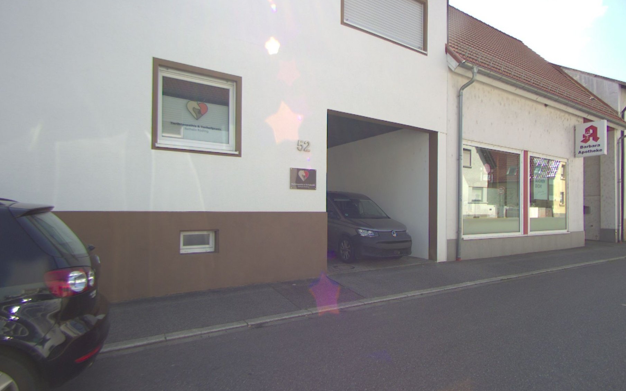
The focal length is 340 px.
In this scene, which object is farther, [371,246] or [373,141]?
[373,141]

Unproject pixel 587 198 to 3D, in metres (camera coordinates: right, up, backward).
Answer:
(13.51, -0.13, -16.58)

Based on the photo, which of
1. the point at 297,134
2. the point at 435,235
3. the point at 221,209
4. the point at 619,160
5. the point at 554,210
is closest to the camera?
the point at 221,209

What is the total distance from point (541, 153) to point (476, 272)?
702 centimetres

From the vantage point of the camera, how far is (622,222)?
1629cm

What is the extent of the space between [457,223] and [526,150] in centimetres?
464

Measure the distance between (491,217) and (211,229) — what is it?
28.6 ft

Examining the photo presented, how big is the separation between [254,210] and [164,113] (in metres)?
2.17

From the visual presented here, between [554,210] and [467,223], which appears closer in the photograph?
[467,223]

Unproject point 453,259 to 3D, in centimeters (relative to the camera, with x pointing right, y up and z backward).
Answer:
(374, -164, -896)

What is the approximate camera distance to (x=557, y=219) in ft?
42.2

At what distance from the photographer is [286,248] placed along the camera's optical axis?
21.8 ft

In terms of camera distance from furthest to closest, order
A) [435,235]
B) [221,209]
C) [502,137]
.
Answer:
1. [502,137]
2. [435,235]
3. [221,209]

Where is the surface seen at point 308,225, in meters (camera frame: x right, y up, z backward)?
(-0.10, -0.59, -6.83)

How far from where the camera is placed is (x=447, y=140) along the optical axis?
9.35 meters

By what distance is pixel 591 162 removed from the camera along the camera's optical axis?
54.4 ft

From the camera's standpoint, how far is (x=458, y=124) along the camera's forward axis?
31.1ft

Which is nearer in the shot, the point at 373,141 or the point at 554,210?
the point at 373,141

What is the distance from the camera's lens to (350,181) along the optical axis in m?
12.3

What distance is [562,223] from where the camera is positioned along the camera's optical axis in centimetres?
1301

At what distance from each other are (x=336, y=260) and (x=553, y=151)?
993cm

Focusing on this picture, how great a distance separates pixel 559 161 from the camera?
44.0 ft

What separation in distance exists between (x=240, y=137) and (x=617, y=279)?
8.28m
